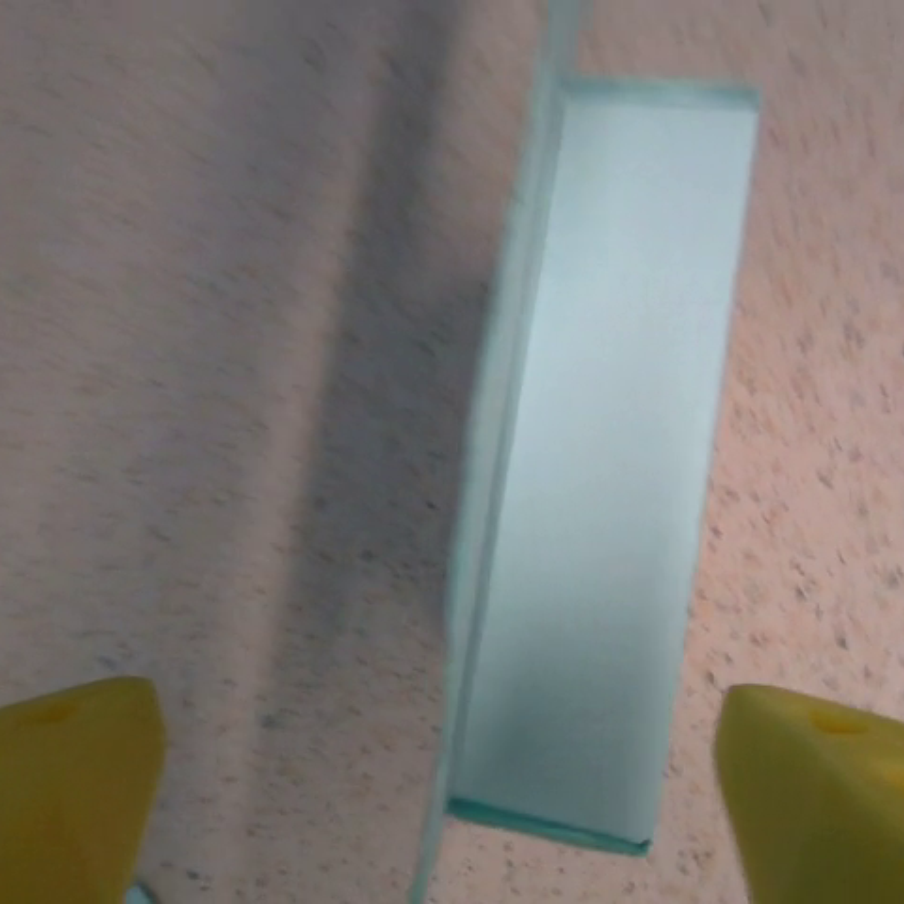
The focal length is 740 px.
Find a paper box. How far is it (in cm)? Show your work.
Pixel: (607, 471)
Edge pixels: (533, 834), (640, 83)
Span in pixels = √((640 - 533)² + (834 - 83)²) = 759 px
True span ≈ 14.9 cm
Distance = focal length × true span / span in pixels = 740 × 14.9 / 759 = 14.5 cm
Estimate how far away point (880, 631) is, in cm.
21.5
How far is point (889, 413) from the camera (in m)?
0.221
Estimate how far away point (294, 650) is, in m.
0.268
